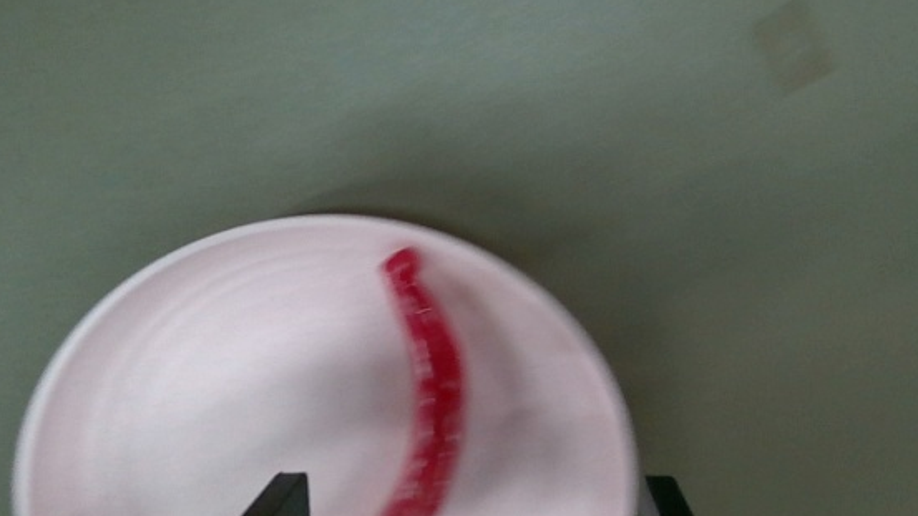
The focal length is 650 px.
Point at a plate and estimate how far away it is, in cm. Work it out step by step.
Location: (180, 377)
Endpoints: (22, 429), (629, 429)
Apparent span = 629 - 22 = 607 px
True span ≈ 19.3 cm
Distance = focal length · true span / apparent span = 650 · 19.3 / 607 = 20.7 cm
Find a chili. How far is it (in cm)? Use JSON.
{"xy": [427, 412], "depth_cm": 22.9}
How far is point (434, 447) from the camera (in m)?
0.23
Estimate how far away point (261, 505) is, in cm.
13.5
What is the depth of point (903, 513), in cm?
26.3
